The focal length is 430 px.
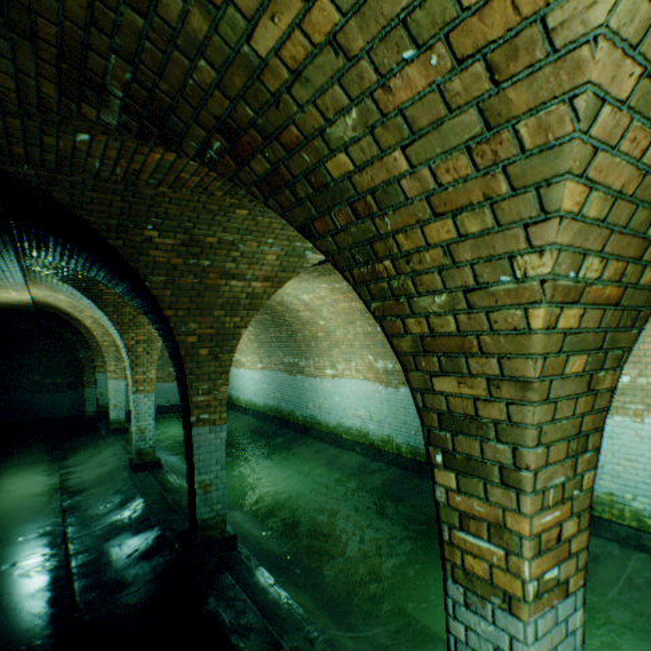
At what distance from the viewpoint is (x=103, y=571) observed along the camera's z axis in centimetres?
627

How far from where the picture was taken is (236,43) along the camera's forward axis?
155 centimetres

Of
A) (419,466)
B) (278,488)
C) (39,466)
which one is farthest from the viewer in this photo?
(39,466)

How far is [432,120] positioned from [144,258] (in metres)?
4.22

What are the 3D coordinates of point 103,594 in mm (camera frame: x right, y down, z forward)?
(-2941, 3588, 5694)

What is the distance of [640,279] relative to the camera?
1.63 meters

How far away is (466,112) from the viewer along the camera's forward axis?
4.02 ft

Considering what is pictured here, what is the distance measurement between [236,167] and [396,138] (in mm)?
998

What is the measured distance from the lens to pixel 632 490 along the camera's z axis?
18.2 ft

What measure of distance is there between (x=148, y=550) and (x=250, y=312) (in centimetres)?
397

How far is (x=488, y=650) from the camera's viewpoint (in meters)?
1.78

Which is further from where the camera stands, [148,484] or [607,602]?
[148,484]

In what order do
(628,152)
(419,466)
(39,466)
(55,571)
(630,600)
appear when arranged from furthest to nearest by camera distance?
(39,466) > (419,466) > (55,571) > (630,600) > (628,152)

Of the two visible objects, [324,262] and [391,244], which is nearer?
[391,244]

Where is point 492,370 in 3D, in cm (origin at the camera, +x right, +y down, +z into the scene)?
(66, 18, 162)

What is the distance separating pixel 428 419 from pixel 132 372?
950cm

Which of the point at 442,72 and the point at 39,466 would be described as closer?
the point at 442,72

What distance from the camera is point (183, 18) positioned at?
1570 mm

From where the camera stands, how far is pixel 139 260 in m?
4.86

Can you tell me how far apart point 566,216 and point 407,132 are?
22.1 inches

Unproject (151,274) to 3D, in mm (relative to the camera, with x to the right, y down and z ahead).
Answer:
(-1963, -570, 5046)

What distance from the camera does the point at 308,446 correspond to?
40.8 ft

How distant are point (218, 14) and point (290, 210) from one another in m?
0.82
